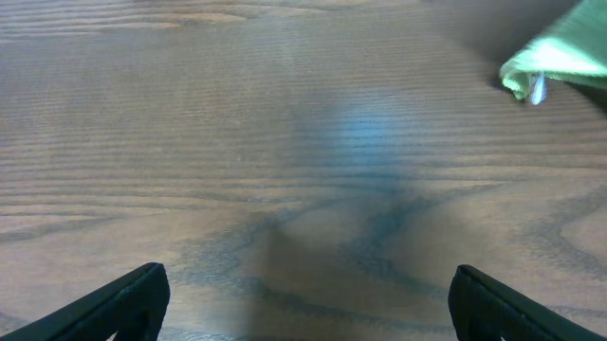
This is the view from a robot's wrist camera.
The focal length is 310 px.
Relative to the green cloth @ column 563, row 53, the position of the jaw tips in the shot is lower.
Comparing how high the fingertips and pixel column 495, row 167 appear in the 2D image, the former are lower.
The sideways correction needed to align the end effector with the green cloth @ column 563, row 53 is 18.1 cm right.
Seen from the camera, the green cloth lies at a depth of 21.2 cm.
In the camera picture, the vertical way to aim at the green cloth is up.
